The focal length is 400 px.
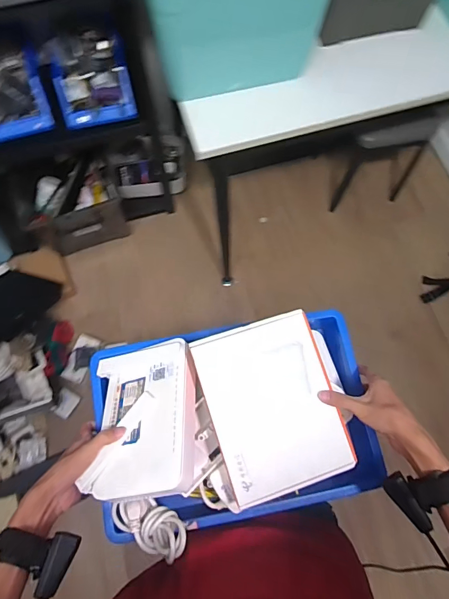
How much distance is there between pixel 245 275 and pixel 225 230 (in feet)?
1.12

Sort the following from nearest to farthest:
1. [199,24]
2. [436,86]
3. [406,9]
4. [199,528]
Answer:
[199,528] < [199,24] < [406,9] < [436,86]

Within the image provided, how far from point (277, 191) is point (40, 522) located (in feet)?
5.29

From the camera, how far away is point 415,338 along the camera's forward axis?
1.69 meters

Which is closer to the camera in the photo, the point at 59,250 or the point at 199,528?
the point at 199,528

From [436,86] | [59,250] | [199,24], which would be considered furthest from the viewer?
[59,250]

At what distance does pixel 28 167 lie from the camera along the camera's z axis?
1.53 m

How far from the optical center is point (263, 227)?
173.8cm

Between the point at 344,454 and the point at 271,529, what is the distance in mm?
169

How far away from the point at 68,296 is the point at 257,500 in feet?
4.30

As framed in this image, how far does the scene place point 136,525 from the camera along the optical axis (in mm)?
565

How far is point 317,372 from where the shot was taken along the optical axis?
1.931ft

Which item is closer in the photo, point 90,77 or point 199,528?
point 199,528

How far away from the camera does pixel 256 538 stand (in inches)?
23.73

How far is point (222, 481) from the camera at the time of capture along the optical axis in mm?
589

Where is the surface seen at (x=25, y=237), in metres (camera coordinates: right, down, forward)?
(-0.691, -0.214, 1.384)

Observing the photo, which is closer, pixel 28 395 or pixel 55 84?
pixel 55 84

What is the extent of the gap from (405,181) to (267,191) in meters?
0.60

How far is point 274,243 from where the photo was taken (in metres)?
1.70

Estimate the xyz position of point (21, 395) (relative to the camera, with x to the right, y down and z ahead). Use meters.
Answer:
(-0.703, 0.333, 1.382)

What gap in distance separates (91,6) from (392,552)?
2.06 meters

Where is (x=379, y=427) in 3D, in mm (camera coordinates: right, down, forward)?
(210, 173, 538)

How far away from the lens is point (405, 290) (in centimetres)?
172.6
